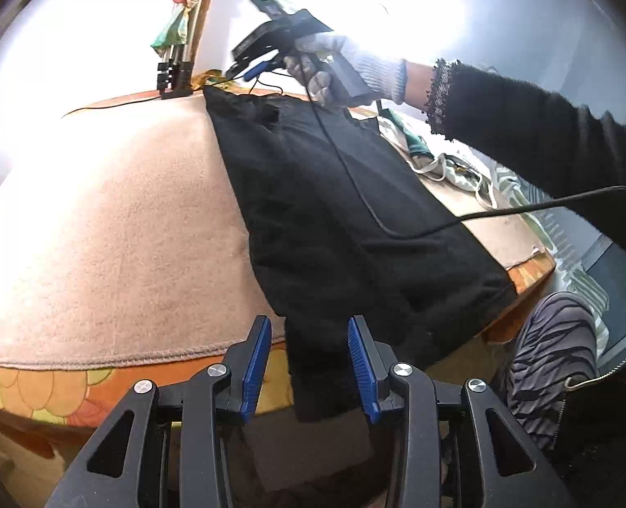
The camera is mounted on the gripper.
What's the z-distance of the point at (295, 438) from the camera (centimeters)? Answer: 11.2
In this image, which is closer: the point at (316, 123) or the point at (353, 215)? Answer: point at (353, 215)
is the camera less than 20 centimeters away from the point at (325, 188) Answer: no
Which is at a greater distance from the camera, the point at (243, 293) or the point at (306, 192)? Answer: point at (306, 192)
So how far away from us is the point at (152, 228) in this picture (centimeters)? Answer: 16.9
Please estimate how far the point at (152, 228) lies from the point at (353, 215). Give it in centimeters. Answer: 18.3
